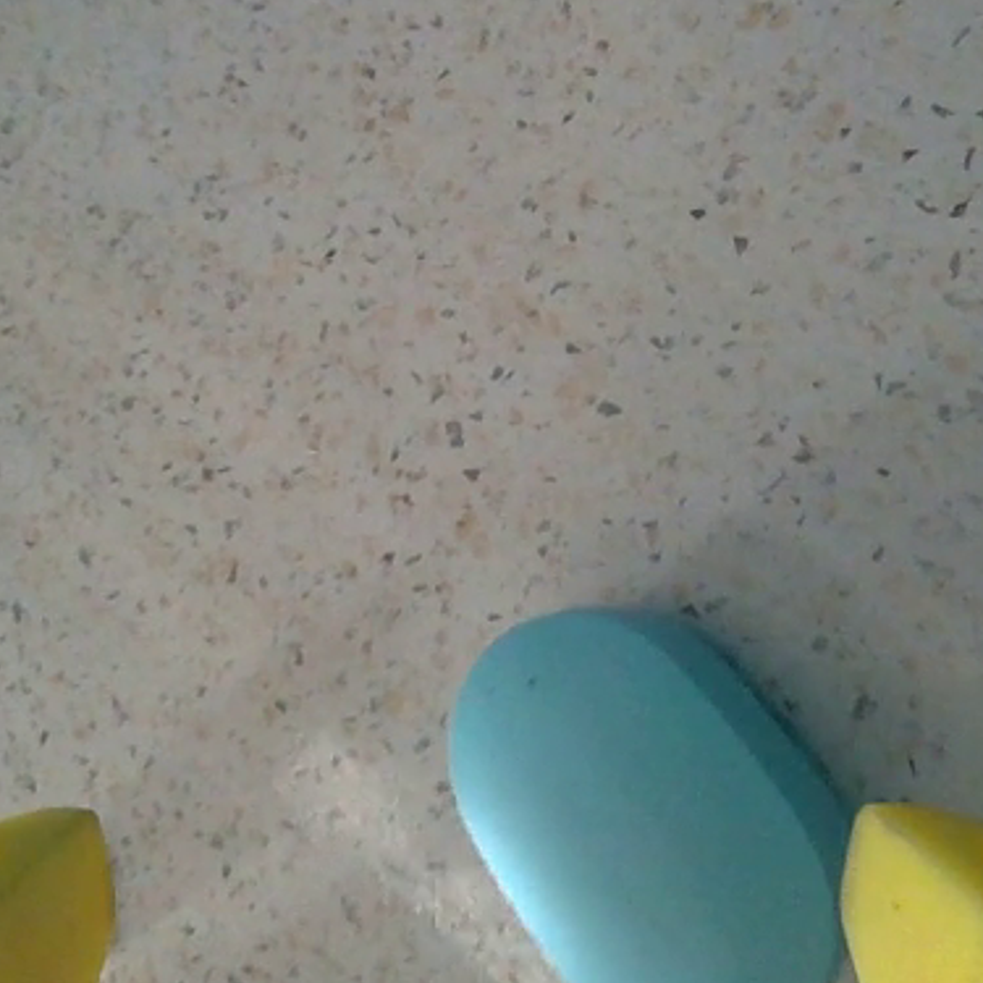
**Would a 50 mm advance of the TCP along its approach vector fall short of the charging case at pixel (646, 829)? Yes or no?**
No

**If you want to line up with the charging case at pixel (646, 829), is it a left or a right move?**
Right

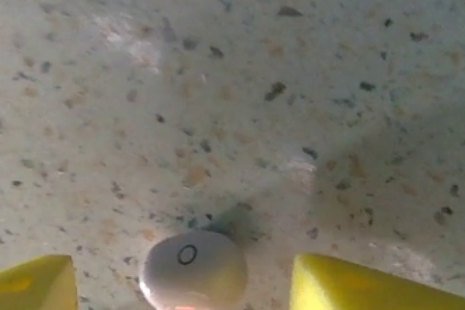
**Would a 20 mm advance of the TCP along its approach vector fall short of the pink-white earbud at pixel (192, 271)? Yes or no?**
No

